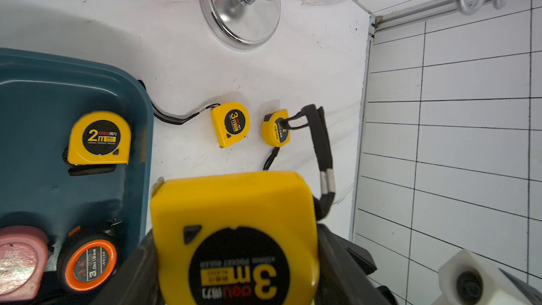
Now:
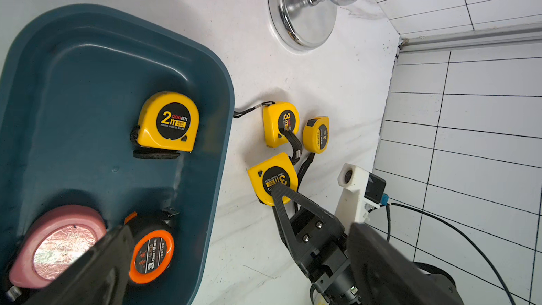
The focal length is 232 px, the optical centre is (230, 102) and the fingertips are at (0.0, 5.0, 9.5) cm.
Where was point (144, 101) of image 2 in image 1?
[74, 122]
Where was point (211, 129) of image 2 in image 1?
[142, 139]
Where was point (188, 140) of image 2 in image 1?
[120, 153]
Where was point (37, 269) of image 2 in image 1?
out of view
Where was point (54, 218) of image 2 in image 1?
out of view
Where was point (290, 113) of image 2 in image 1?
[238, 112]
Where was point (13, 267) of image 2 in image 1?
out of view
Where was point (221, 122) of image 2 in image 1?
[146, 133]
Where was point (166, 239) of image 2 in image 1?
[107, 248]
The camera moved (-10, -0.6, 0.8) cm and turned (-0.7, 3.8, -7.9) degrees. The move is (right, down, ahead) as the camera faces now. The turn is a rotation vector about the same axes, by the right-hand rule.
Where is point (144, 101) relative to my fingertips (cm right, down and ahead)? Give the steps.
Match in image 1: (74, 122)
Lens distortion: small
With the camera's turn undone = (74, 122) rotated by (0.7, -3.8, 7.9) degrees = (50, 96)
Disparity in x = 50 − 144 = -94 px
Pixels from centre = 50 − 230 = -180 px
Depth = (focal length × move right − pixels from centre × move ahead) / disparity = (232 × (-10) − (-180) × 0.8) / (-94) = (-2320 − (-144)) / (-94) = -2176 / (-94) = 23.1 cm
Right of the camera = (x − centre x) × depth / focal length = (144 − 230) × 23.1 / 232 = -8.6 cm
Down from the camera = (y − centre y) × depth / focal length = (101 − 102) × 23.1 / 232 = -0.1 cm
From the fingertips = (right, down, depth) − fingertips = (-8.6, -0.1, 23.1) − (0.0, 5.0, 9.5) = (-8.6, -5.1, 13.6) cm
Between the fingers? no
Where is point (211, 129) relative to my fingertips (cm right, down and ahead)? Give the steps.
Match in image 1: (142, 139)
Lens distortion: small
With the camera's turn undone = (142, 139) rotated by (0.7, -3.8, 7.9) degrees = (120, 123)
Disparity in x = 120 − 211 = -91 px
Pixels from centre = 120 − 230 = -110 px
Depth = (focal length × move right − pixels from centre × move ahead) / disparity = (232 × (-10) − (-110) × 0.8) / (-91) = (-2320 − (-88)) / (-91) = -2232 / (-91) = 24.5 cm
Right of the camera ≈ -2.0 cm
Down from the camera ≈ 2.6 cm
From the fingertips = (right, down, depth) − fingertips = (-2.0, 2.6, 24.5) − (0.0, 5.0, 9.5) = (-2.0, -2.4, 15.0) cm
Between the fingers? no
